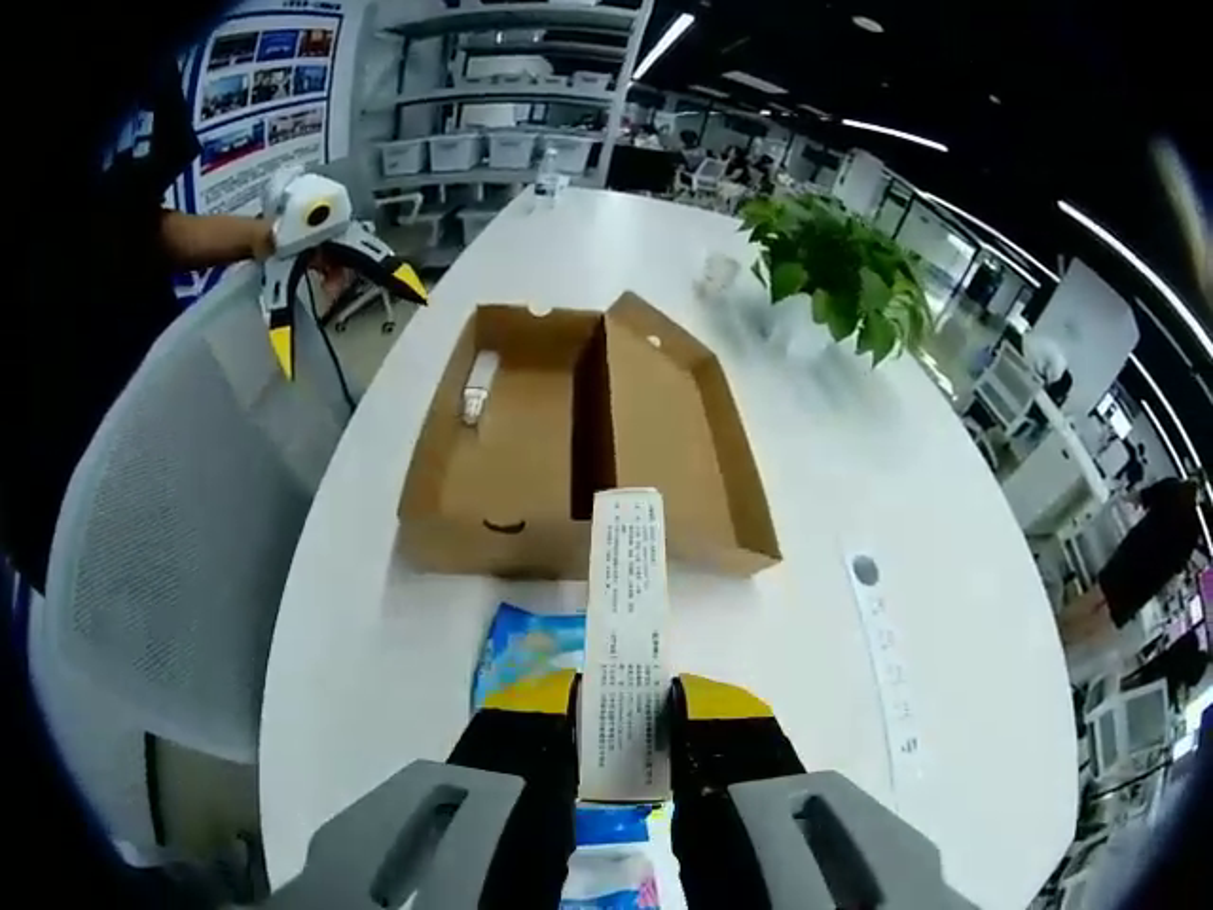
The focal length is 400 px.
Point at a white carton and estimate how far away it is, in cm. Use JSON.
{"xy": [626, 681], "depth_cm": 10.8}
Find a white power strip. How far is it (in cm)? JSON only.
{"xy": [903, 738], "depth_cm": 27.9}
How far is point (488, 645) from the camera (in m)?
0.254
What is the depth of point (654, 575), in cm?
13.4
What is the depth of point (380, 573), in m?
0.292
